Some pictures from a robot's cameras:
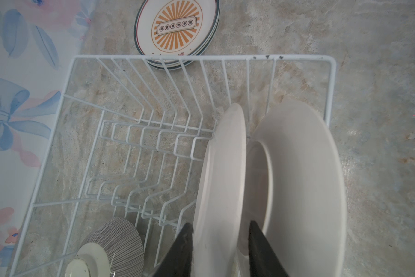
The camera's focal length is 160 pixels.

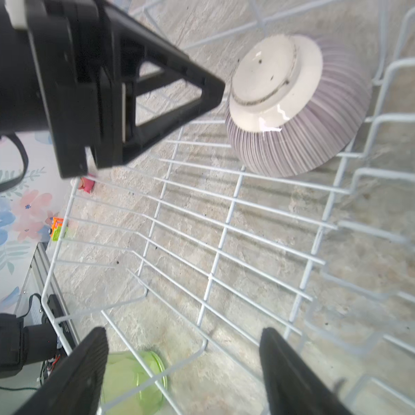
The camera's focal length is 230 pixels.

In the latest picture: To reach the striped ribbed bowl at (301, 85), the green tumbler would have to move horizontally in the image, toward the right.
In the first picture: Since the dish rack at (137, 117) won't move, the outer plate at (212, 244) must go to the left in the image to meet it.
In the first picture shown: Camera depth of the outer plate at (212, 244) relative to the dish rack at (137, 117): closer.
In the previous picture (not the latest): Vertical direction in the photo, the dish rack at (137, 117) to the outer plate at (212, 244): down.
